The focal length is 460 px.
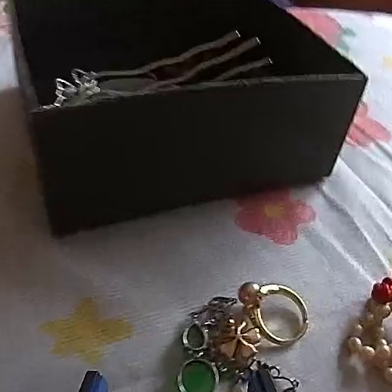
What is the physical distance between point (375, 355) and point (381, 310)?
17mm

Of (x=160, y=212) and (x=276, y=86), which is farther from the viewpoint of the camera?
(x=160, y=212)

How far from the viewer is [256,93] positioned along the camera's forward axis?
15.3 cm

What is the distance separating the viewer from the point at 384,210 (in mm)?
197

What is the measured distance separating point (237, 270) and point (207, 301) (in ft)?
0.059

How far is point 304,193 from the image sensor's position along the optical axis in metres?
0.198

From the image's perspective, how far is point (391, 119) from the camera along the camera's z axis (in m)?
0.259

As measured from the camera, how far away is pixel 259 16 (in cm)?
22.6

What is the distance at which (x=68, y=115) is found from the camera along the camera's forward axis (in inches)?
5.11

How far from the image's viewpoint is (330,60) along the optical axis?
0.607ft

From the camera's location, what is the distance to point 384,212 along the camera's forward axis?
0.196 metres

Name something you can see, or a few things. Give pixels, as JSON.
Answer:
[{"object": "green-stone chain", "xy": [201, 381]}]

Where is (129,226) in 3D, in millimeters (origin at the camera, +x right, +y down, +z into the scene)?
(-25, 12, 172)

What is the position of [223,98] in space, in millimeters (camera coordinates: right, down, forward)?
(9, -33, 149)

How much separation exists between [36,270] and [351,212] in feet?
0.436

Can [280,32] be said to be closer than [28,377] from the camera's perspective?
No

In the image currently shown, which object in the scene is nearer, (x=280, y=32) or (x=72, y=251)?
(x=72, y=251)

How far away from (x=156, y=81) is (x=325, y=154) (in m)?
0.082
